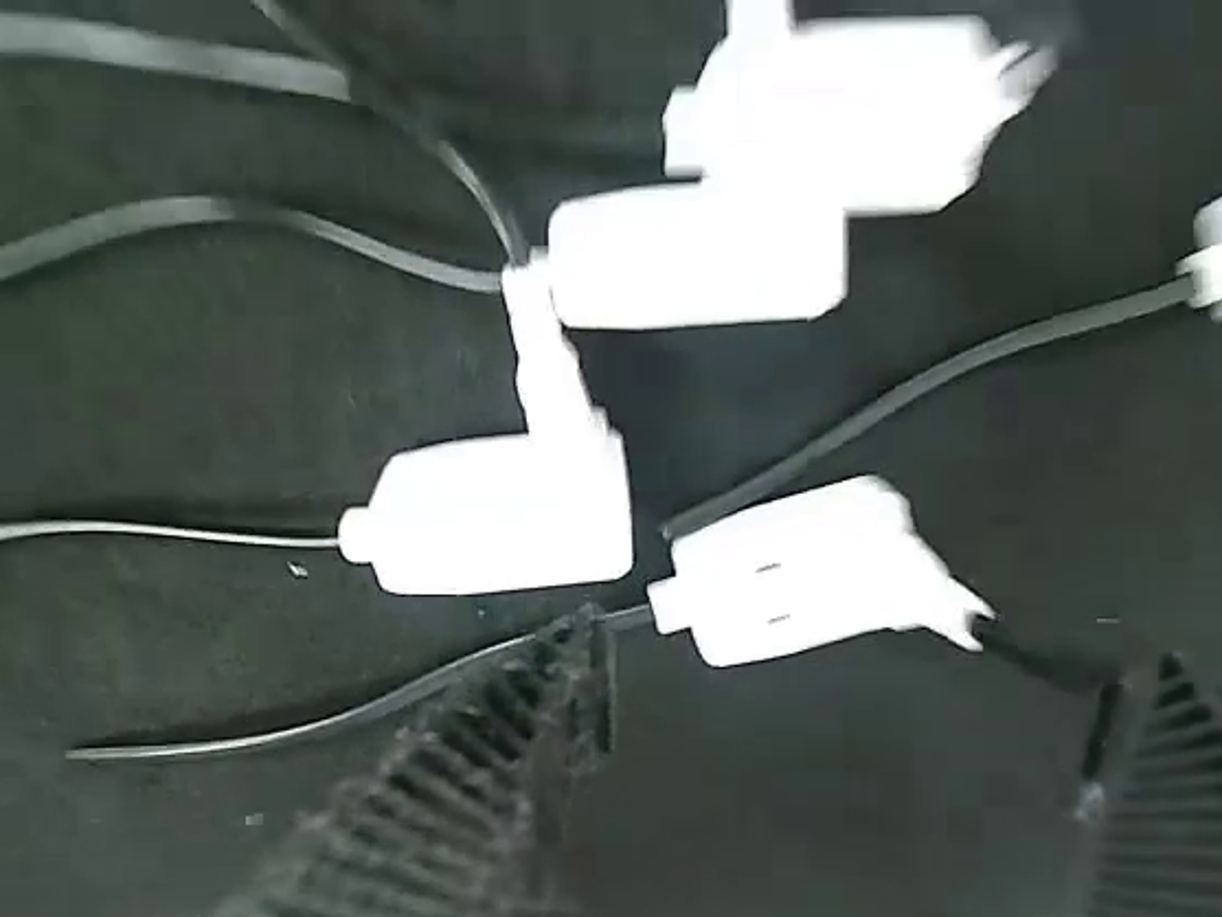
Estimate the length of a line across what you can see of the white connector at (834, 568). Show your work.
Physical size ≈ 5.9 cm
Edge pixels: (668, 580), (940, 561)
Size in pixels = √((940 - 668)² + (580 - 561)²) = 273 px
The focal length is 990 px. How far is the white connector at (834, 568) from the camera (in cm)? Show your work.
Depth = focal length × physical size / size in pixels = 990 × 5.9 / 273 = 21.4 cm
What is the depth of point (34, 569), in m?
0.194
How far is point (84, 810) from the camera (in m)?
0.213
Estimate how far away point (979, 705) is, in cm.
24.7
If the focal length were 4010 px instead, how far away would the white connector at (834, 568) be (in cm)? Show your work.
Depth = focal length × physical size / size in pixels = 4010 × 5.9 / 273 = 86.7 cm
